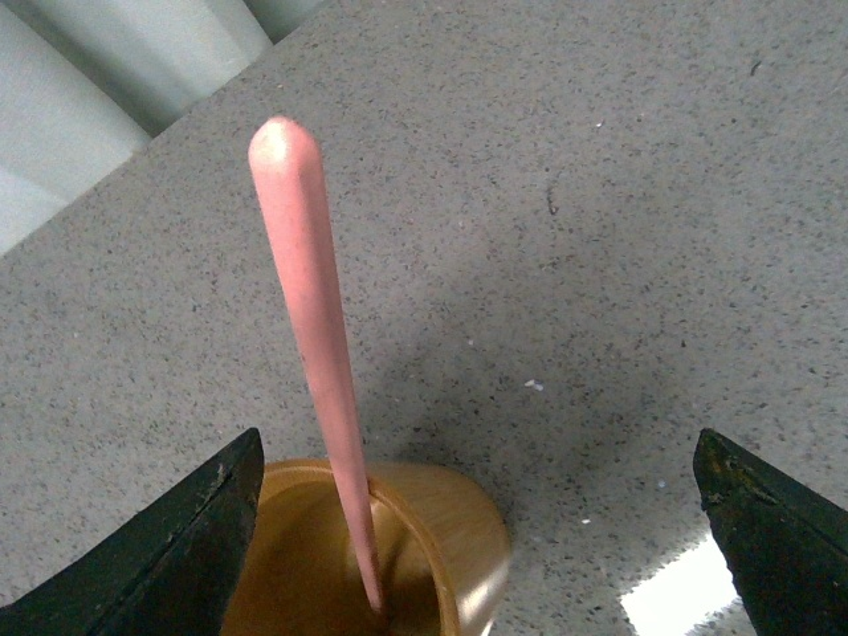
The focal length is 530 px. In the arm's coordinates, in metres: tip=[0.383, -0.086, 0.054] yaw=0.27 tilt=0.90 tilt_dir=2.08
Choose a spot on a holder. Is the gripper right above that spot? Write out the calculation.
Holder: at (437, 543)
Spot straight below the gripper: (535, 482)
Gap right in the picture ≈ -0.014 m
Gap up in the picture ≈ -0.019 m
Picture right, in the arm's axes = (cos(yaw), sin(yaw)) = (cos(0.27), sin(0.27)) = (0.964, 0.267)
Picture up, in the arm's axes = (-sin(yaw), cos(yaw)) = (-0.267, 0.964)
Move = gap right · picture right + gap up · picture up = -0.014 · (0.964, 0.267) + (-0.019) · (-0.267, 0.964) = (-0.008, -0.022) m
Target = tip + move = (0.383, -0.086) + (-0.008, -0.022) = (0.375, -0.108) m
Length of the move = √((-0.008)² + (-0.022)²) = 0.023 m
Lined up (within 0.02 m)? 0.023 ≥ 0.02, so no
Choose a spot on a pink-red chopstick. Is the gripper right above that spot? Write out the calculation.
Pink-red chopstick: at (314, 322)
Spot straight below the gripper: (535, 482)
Gap right in the picture ≈ -0.013 m
Gap up in the picture ≈ 0.013 m
Picture right, in the arm's axes = (cos(yaw), sin(yaw)) = (cos(0.27), sin(0.27)) = (0.964, 0.267)
Picture up, in the arm's axes = (-sin(yaw), cos(yaw)) = (-0.267, 0.964)
Move = gap right · picture right + gap up · picture up = -0.013 · (0.964, 0.267) + 0.013 · (-0.267, 0.964) = (-0.016, 0.009) m
Target = tip + move = (0.383, -0.086) + (-0.016, 0.009) = (0.367, -0.077) m
Length of the move = √((-0.016)² + 0.009²) = 0.018 m
Lined up (within 0.02 m)? 0.018 < 0.02, so yes
